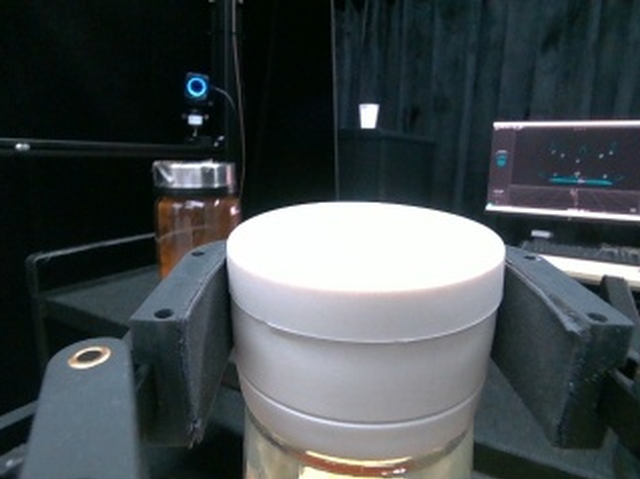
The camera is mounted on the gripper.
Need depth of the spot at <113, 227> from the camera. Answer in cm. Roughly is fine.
118
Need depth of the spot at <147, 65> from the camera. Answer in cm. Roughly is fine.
123
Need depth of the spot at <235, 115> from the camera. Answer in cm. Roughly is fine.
142
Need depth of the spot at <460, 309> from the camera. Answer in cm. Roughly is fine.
7
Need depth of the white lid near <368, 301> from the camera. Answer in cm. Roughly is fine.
7
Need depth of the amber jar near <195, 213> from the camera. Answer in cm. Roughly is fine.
25
